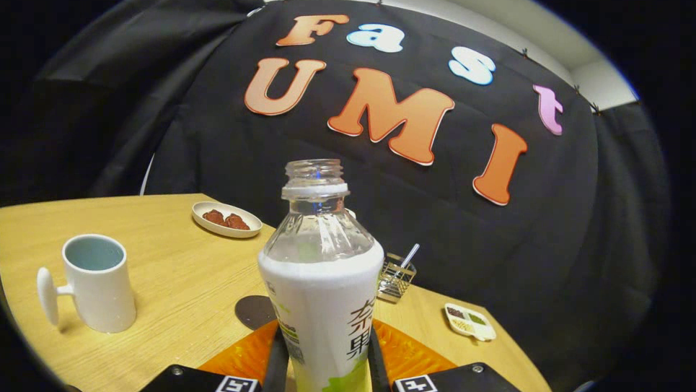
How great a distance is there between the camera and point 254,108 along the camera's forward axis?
75.5cm

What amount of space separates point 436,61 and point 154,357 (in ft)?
3.436

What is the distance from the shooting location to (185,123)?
0.813m

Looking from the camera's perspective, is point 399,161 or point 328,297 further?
point 399,161

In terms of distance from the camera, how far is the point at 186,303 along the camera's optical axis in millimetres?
205

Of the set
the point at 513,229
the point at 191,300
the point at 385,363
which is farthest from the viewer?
the point at 513,229

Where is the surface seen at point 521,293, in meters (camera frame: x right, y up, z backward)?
(0.626, -0.359, -0.598)

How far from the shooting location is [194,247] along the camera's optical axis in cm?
33.7

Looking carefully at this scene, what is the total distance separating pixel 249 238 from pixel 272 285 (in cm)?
43.4

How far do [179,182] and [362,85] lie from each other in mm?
819

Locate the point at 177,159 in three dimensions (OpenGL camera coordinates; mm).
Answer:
(-715, 207, -808)

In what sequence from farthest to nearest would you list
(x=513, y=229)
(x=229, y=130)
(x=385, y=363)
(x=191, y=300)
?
(x=229, y=130)
(x=513, y=229)
(x=191, y=300)
(x=385, y=363)

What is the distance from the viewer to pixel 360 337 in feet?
0.308

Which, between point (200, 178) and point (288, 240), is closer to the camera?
point (288, 240)

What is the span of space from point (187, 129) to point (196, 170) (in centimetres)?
23.5

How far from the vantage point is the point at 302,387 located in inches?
3.91

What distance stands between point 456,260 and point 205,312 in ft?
2.156

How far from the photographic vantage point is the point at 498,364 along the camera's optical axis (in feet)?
0.920

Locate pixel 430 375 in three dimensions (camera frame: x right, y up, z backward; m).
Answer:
(0.035, -0.076, -0.061)

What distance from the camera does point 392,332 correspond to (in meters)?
0.111

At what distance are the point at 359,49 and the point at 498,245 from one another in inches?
35.23

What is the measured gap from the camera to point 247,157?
0.758 metres

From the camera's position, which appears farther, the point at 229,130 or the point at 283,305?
the point at 229,130
